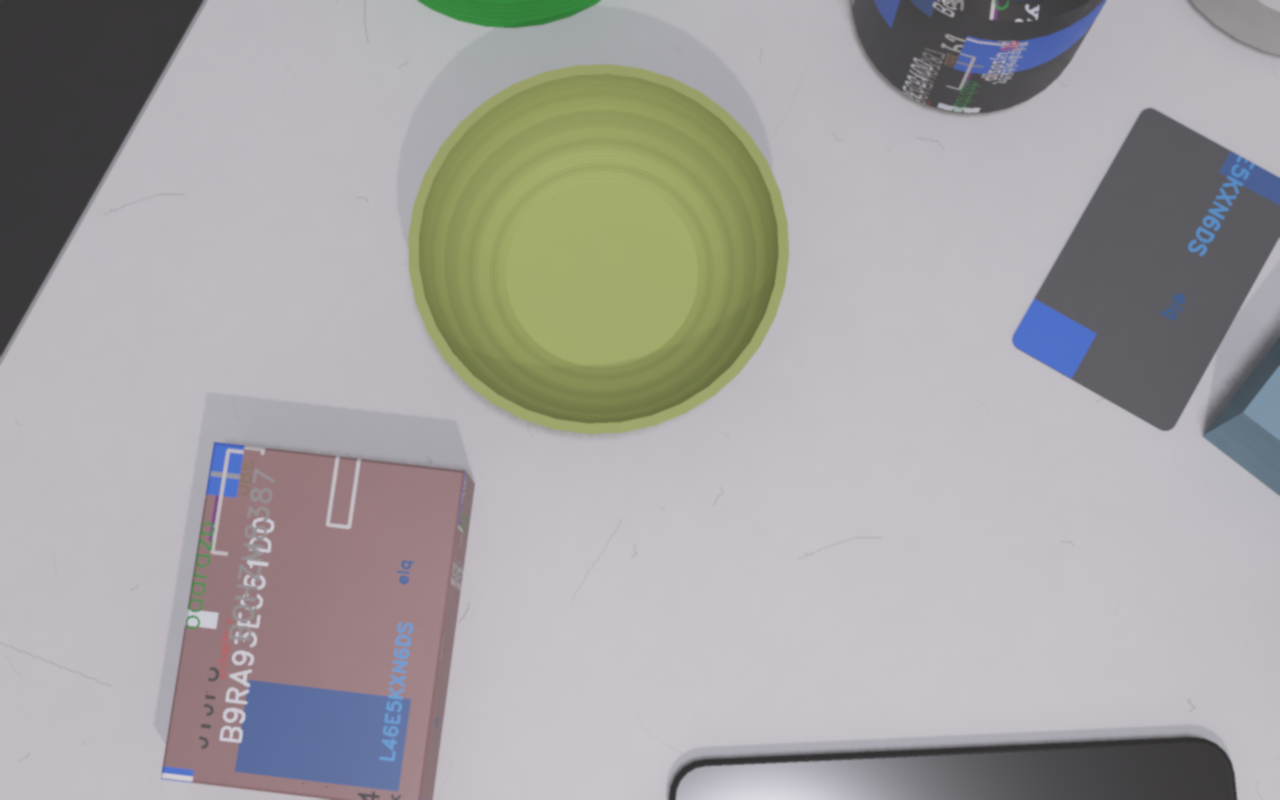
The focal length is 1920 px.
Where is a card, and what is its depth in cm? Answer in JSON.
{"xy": [1155, 270], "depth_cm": 57.2}
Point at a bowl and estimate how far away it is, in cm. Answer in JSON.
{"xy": [598, 249], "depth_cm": 57.2}
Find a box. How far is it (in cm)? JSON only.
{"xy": [319, 626], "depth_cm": 52.9}
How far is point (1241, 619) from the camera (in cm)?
55.4
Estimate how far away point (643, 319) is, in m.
0.57
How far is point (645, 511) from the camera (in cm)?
56.2
